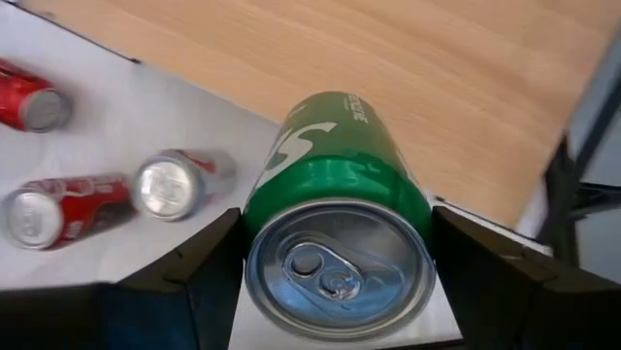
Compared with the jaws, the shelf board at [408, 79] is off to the right.
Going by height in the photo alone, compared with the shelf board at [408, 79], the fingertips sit lower.
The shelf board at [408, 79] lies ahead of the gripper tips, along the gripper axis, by 0.147 meters.
